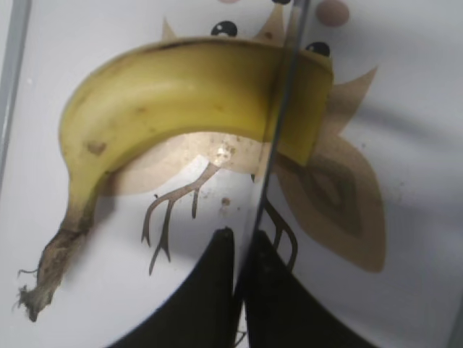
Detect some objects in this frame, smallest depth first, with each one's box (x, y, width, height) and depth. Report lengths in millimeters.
1. yellow banana: [20, 38, 312, 283]; 118 mm
2. white cutting board: [0, 0, 463, 348]; 143 mm

